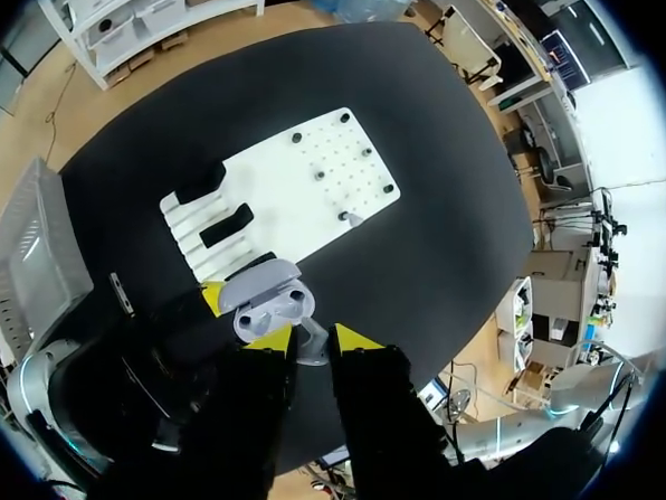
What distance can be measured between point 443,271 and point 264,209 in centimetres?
29.5

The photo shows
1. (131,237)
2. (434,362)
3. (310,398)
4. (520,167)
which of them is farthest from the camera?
(520,167)

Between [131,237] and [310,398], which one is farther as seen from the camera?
[310,398]

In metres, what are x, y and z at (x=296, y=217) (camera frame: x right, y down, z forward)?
(-0.045, -0.040, 0.289)

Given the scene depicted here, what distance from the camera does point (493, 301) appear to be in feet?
1.359

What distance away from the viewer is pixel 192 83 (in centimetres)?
24.3

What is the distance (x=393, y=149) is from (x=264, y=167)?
198mm

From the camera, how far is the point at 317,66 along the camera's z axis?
298 millimetres

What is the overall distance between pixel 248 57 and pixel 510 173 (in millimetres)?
612

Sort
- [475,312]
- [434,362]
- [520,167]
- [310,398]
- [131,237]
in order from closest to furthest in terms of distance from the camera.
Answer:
[131,237], [310,398], [434,362], [475,312], [520,167]

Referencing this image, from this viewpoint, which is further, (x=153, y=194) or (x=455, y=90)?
(x=455, y=90)

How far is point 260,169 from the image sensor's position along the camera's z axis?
27.4 cm

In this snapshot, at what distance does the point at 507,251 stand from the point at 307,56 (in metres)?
0.560

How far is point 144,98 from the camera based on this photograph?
220 mm

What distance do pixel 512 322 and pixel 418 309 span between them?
56.87 inches

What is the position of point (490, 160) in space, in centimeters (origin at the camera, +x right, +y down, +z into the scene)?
(35.2, -19.4, 41.3)

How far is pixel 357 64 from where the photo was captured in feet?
1.042

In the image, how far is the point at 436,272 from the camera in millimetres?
361

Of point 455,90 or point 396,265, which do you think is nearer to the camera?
point 396,265

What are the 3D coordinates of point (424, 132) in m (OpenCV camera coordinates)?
(0.161, -0.203, 0.355)

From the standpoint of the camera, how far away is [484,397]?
4.697ft

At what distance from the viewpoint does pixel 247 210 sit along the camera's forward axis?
0.773 feet

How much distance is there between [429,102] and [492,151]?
0.650 feet
